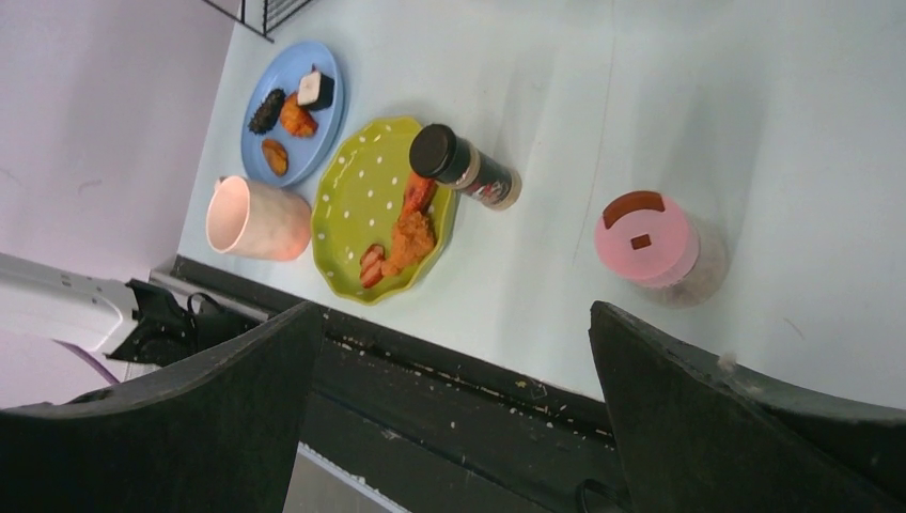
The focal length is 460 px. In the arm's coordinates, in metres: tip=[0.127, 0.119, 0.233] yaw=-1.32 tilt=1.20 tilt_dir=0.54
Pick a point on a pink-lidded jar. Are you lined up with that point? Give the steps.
Pink-lidded jar: pixel (646, 238)
Going straight down, the gripper lands at: (641, 337)
Error right in the image: about 0.034 m
Error up in the image: about 0.044 m
Image right, in the arm's axes = (cos(yaw), sin(yaw)) = (cos(-1.32), sin(-1.32)) = (0.248, -0.969)
Image up, in the arm's axes = (-sin(yaw), cos(yaw)) = (0.969, 0.248)
Move = error right * image right + error up * image up = 0.034 * (0.248, -0.969) + 0.044 * (0.969, 0.248) = (0.051, -0.022) m
Target = tip + move = (0.127, 0.119) + (0.051, -0.022) = (0.178, 0.097) m
Length of the move = sqrt(0.051^2 + (-0.022)^2) = 0.056 m
Lined up (within 0.02 m)? 0.056 >= 0.02, so no
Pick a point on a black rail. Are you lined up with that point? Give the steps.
Black rail: pixel (481, 374)
Going straight down, the gripper lands at: (641, 337)
Error right in the image: about -0.137 m
Error up in the image: about -0.029 m
Image right, in the arm's axes = (cos(yaw), sin(yaw)) = (cos(-1.32), sin(-1.32)) = (0.248, -0.969)
Image up, in the arm's axes = (-sin(yaw), cos(yaw)) = (0.969, 0.248)
Move = error right * image right + error up * image up = -0.137 * (0.248, -0.969) + (-0.029) * (0.969, 0.248) = (-0.062, 0.126) m
Target = tip + move = (0.127, 0.119) + (-0.062, 0.126) = (0.065, 0.245) m
Length of the move = sqrt((-0.062)^2 + 0.126^2) = 0.140 m
Lined up (within 0.02 m)? 0.140 >= 0.02, so no
